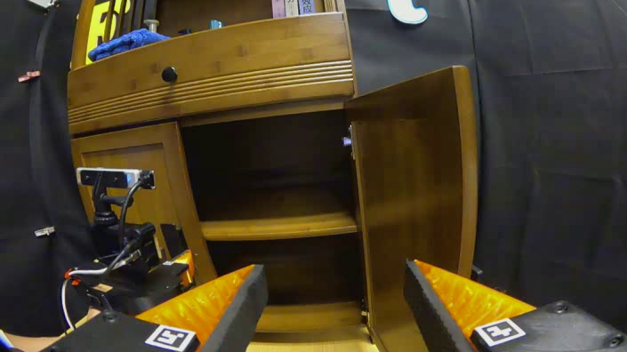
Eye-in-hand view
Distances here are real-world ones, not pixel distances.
The distance separating point column 88, row 116 and point column 165, row 242 is roughly 29.9 cm.
In this image, the depth of point column 258, row 105 is roughly 39.7 cm.
From point column 389, row 81 to point column 246, row 11 it is 54.4 cm.
The camera sees point column 88, row 116 at a depth of 40.0 cm.
Point column 507, row 162 and point column 258, row 105 sit about 91.9 cm from each other.
From the viewpoint of this photo, point column 389, row 81 is 89.9 cm away.
Comparing how far point column 165, row 242 and point column 507, row 162 are from the camera, the farther is point column 507, row 162.
